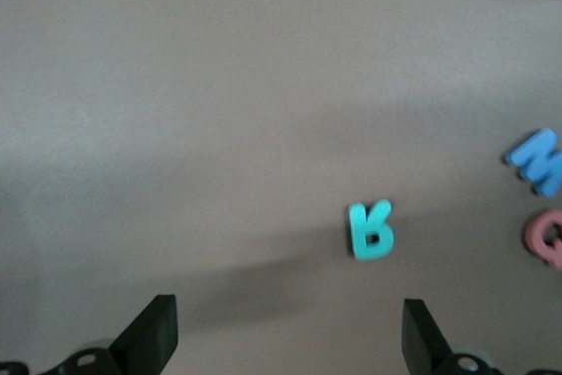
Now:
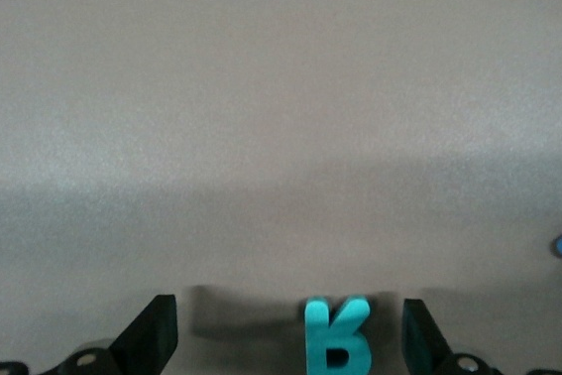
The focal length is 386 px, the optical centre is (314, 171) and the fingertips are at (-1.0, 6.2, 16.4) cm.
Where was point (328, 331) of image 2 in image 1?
[366, 224]
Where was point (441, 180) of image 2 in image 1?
[430, 119]
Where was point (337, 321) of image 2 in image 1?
[370, 216]
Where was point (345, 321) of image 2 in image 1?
[376, 216]
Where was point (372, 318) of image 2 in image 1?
[391, 214]
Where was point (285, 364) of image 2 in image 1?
[337, 248]
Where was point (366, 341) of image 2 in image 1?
[389, 228]
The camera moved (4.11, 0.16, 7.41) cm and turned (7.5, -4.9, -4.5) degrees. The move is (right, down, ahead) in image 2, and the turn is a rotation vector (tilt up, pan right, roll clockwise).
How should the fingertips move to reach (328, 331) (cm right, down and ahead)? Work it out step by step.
Match in image 1: (366, 224)
Lens distortion: small
Without the rotation = (366, 224) rotated by (-7.5, 4.9, 4.5) degrees = (395, 283)
Disparity in x = 395 - 328 = 67 px
Pixels from centre = 395 - 314 = 81 px
Depth = (focal length × move right - pixels from centre × move ahead) / disparity = (386 × 4.11 - 81 × 7.41) / 67 = (1586.46 - 600.21) / 67 = 986.25 / 67 = 14.7 cm
Right of the camera = (x - centre x) × depth / focal length = (328 - 314) × 14.7 / 386 = 0.5 cm
Down from the camera = (y - centre y) × depth / focal length = (331 - 171) × 14.7 / 386 = 6.1 cm
Offset = (right, down, depth) - fingertips = (0.5, 6.1, 14.7) - (-1.0, 6.2, 16.4) = (1.5, -0.1, -1.7) cm
Between the fingers? yes
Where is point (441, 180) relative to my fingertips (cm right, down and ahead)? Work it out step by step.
Match in image 1: (430, 119)
Lens distortion: small
Without the rotation = (430, 119) rotated by (-7.5, 4.9, 4.5) degrees = (468, 180)
Disparity in x = 468 - 441 = 27 px
Pixels from centre = 468 - 314 = 154 px
Depth = (focal length × move right - pixels from centre × move ahead) / disparity = (386 × 4.11 - 154 × 7.41) / 27 = (1586.46 - 1141.14) / 27 = 445.32 / 27 = 16.5 cm
Right of the camera = (x - centre x) × depth / focal length = (441 - 314) × 16.5 / 386 = 5.4 cm
Down from the camera = (y - centre y) × depth / focal length = (180 - 171) × 16.5 / 386 = 0.4 cm
Offset = (right, down, depth) - fingertips = (5.4, 0.4, 16.5) - (-1.0, 6.2, 16.4) = (6.4, -5.8, 0.1) cm
Between the fingers? no
